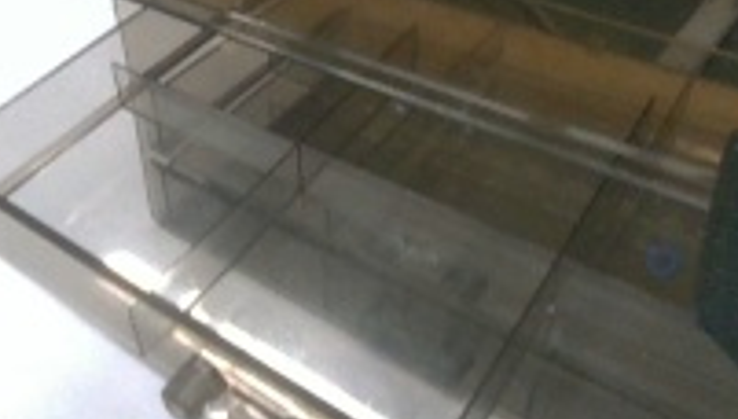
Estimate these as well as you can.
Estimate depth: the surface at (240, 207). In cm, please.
Around 26.7 centimeters.
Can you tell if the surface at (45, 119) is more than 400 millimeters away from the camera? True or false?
false
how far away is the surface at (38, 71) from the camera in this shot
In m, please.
0.385 meters, roughly.
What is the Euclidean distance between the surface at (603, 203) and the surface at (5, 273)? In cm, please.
Approximately 21.6 centimeters.
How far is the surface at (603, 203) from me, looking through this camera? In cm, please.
It's 19.2 centimeters away.
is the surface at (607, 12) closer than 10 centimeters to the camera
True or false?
false
